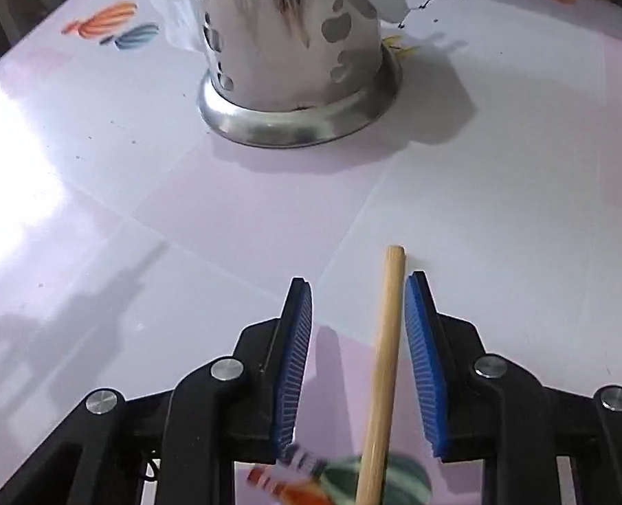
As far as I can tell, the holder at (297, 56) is seventeen centimetres from the camera.
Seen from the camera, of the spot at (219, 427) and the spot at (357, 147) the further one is the spot at (357, 147).
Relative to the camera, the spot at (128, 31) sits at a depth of thirty-one centimetres.
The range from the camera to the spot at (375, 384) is thirteen centimetres.
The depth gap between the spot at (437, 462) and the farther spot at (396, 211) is five centimetres.
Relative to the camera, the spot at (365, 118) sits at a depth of twenty centimetres.
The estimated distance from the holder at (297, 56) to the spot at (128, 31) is twenty-three centimetres.
